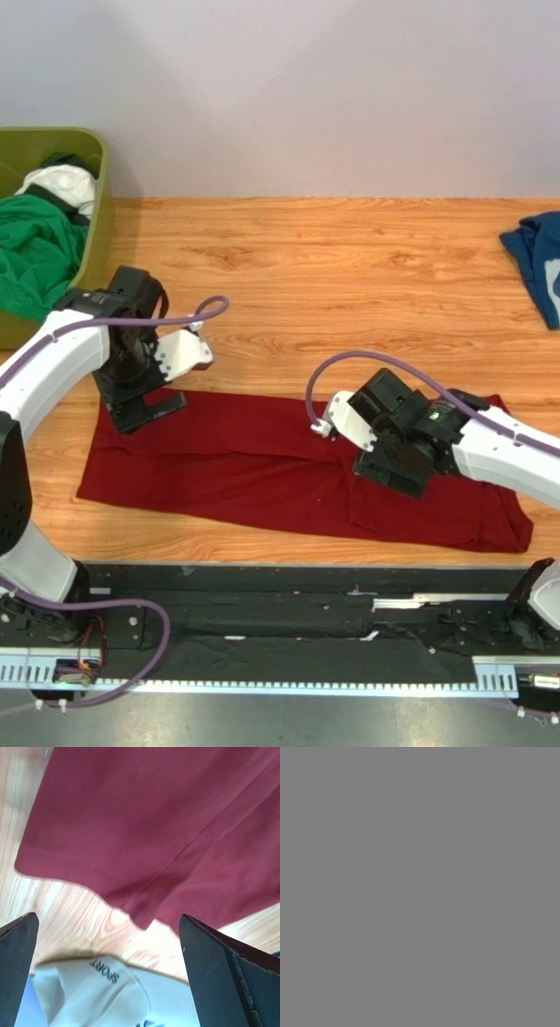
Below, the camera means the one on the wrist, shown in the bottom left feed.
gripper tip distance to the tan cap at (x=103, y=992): 0.193 meters
